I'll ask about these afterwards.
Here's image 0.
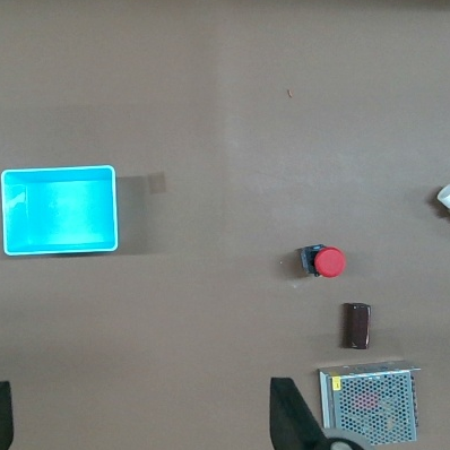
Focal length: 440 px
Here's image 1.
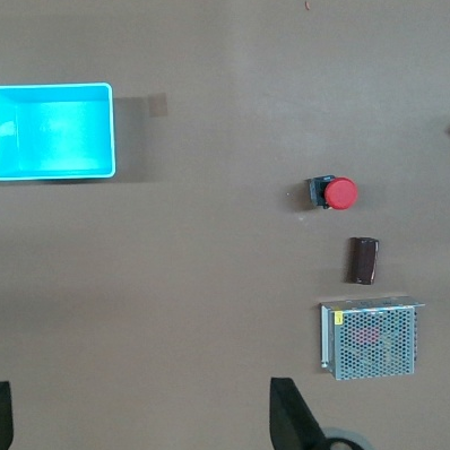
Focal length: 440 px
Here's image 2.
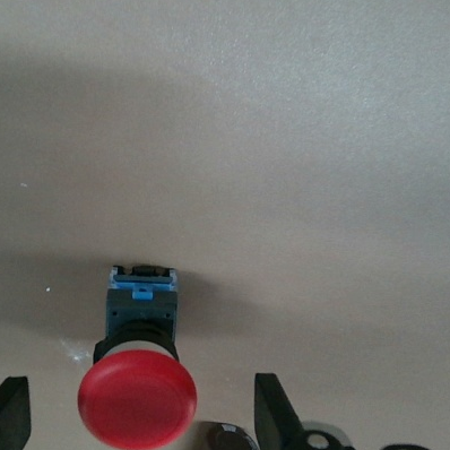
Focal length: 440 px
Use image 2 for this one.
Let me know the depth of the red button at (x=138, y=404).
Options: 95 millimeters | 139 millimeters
139 millimeters
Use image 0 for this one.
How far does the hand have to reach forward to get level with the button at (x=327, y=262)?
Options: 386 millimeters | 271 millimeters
386 millimeters
